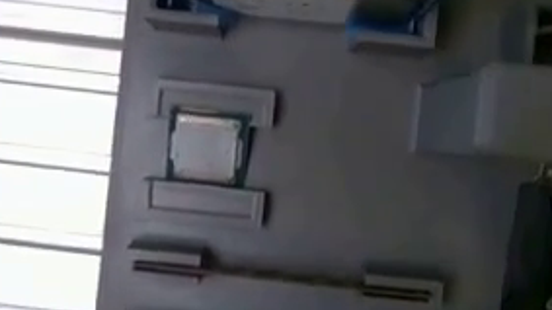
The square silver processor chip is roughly 35 mm across.
